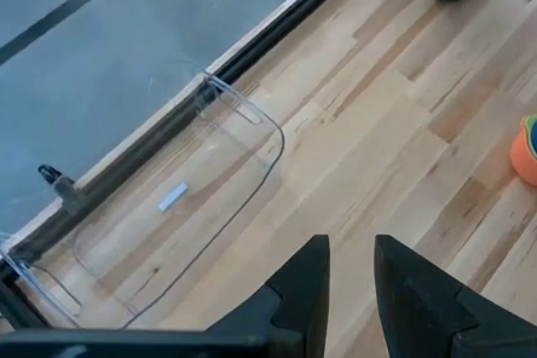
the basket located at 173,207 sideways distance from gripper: Left by 189 millimetres
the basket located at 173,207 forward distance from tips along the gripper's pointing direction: 337 millimetres
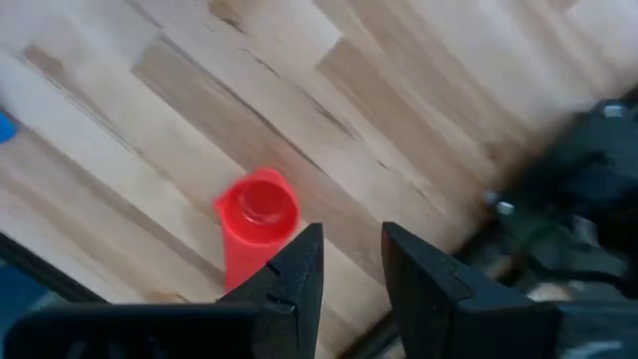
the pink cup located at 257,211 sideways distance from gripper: Left by 67 millimetres
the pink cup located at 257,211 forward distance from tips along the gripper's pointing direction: 143 millimetres
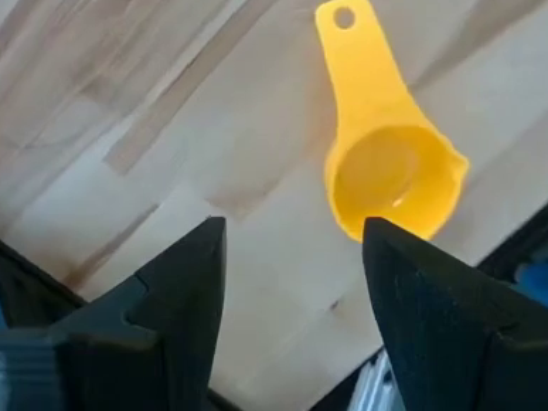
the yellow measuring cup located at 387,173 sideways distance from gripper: Right by 66 millimetres
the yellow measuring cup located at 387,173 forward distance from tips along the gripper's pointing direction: 160 millimetres
